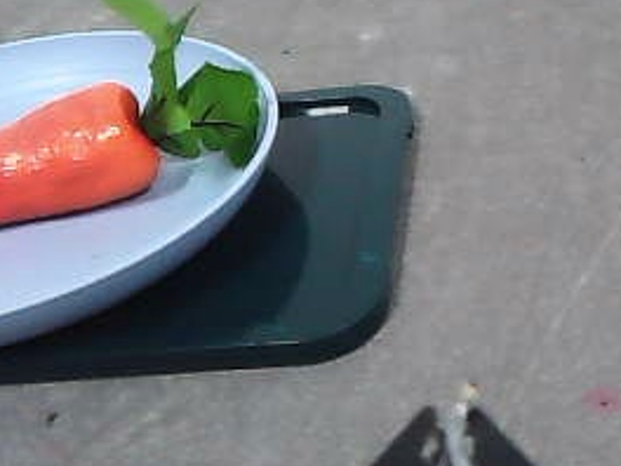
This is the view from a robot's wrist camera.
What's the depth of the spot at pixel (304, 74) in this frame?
0.479 meters
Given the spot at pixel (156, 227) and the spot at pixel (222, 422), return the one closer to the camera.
the spot at pixel (222, 422)
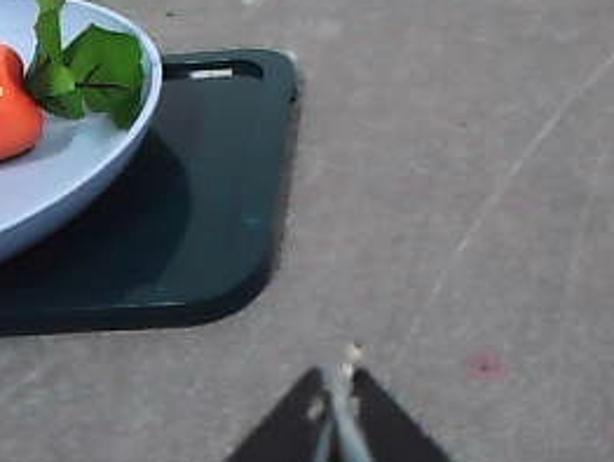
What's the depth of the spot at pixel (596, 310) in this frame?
0.302 meters
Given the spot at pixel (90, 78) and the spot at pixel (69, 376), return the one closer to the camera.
the spot at pixel (69, 376)
